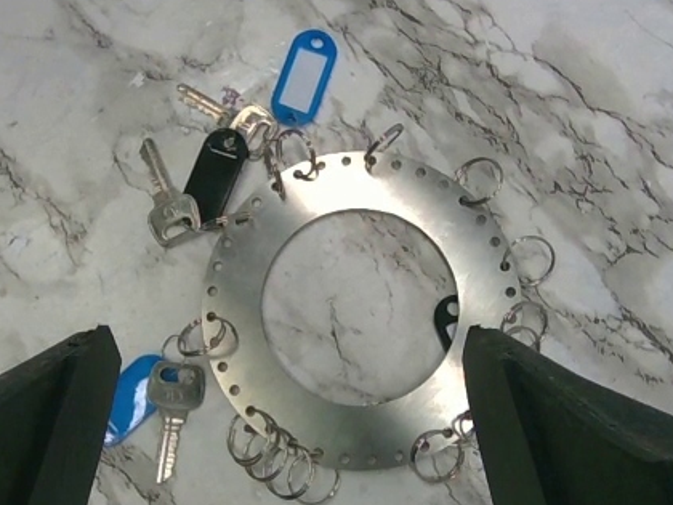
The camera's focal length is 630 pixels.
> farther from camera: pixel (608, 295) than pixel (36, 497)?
Yes.
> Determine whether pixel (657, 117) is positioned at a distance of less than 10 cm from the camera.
No.
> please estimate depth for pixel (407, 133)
29.2 cm.
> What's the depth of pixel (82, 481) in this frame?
12.4 cm.
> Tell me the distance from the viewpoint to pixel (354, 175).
28.8 cm.
